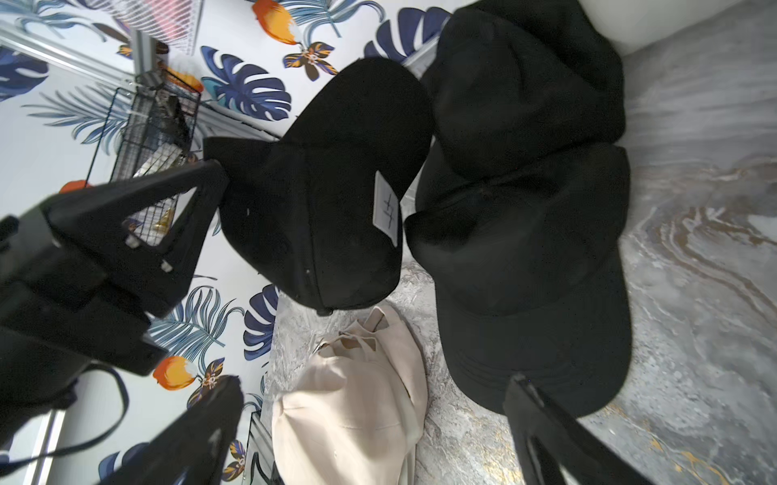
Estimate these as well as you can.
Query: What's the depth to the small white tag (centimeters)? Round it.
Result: 23 cm.
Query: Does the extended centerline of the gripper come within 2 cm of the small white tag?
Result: Yes.
